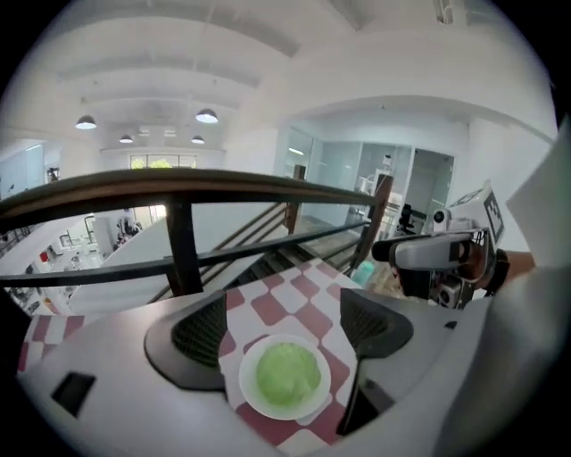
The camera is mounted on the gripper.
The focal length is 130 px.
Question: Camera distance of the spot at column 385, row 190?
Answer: Around 122.8 cm.

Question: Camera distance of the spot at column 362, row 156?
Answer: Around 309.7 cm.

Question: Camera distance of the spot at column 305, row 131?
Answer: Around 335.6 cm.

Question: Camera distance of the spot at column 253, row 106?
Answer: Around 314.0 cm.

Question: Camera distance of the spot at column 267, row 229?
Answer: Around 219.8 cm.

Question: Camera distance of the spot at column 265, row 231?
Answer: Around 218.3 cm.

